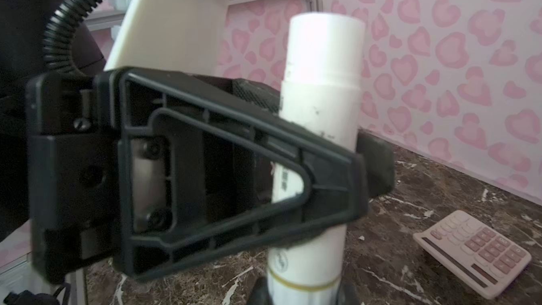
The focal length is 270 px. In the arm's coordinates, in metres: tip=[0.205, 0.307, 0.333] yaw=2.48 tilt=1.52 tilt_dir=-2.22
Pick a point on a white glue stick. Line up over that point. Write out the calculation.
White glue stick: at (320, 94)
Spot straight below the gripper: (295, 270)
Offset right in the image ≈ 0.015 m
Offset up in the image ≈ 0.010 m
Image right, in the arm's axes = (cos(yaw), sin(yaw)) = (cos(2.48), sin(2.48)) = (-0.789, 0.614)
Image up, in the arm's axes = (-sin(yaw), cos(yaw)) = (-0.614, -0.789)
Move = offset right × image right + offset up × image up = 0.015 × (-0.789, 0.614) + 0.010 × (-0.614, -0.789) = (-0.018, 0.001) m
Target = tip + move = (0.205, 0.307) + (-0.018, 0.001) = (0.187, 0.308) m
Length of the move = √((-0.018)² + 0.001²) = 0.018 m
Already lined up (within 0.02 m)? 0.018 < 0.02, so yes
